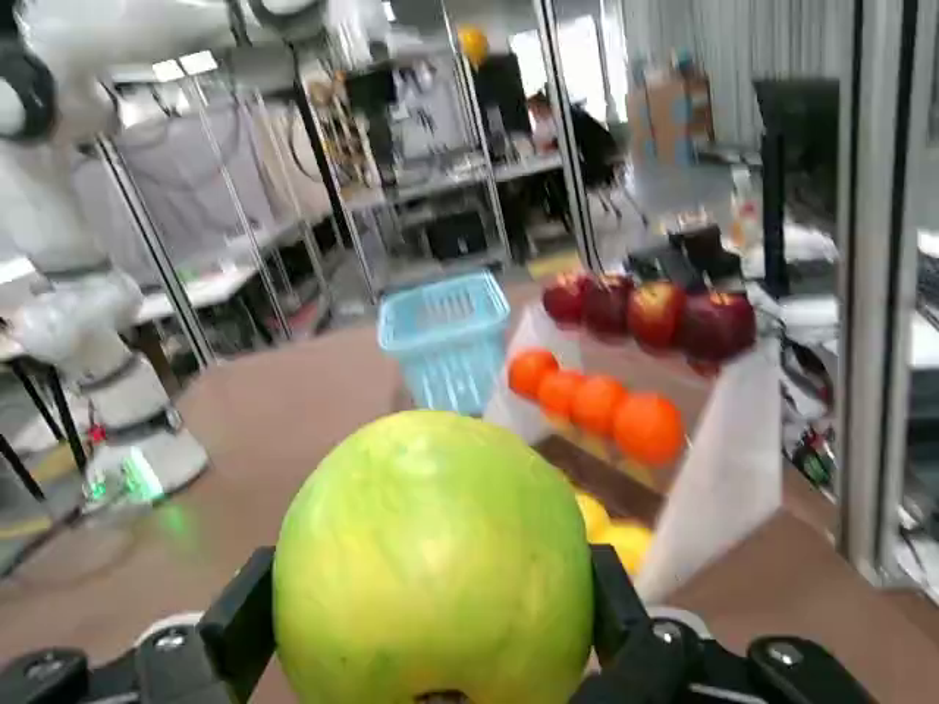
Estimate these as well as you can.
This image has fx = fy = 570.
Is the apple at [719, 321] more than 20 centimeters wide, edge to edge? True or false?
false
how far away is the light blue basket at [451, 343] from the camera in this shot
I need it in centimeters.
~94 centimeters
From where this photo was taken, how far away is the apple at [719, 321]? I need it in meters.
~0.56 meters
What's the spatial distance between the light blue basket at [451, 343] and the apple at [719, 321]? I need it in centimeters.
~47 centimeters
